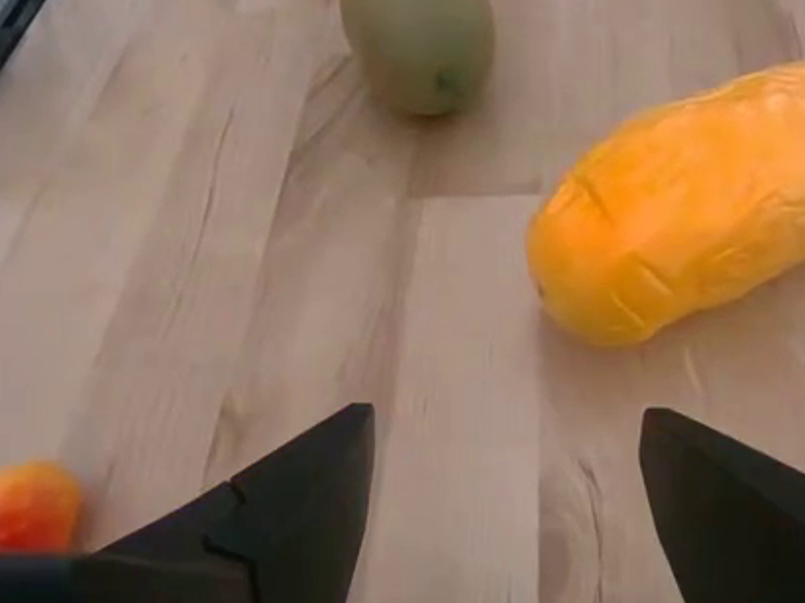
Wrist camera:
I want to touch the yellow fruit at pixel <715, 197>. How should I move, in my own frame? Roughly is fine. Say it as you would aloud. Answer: Right forty-eight millimetres, then up thirty-one millimetres, then forward fifty-one millimetres
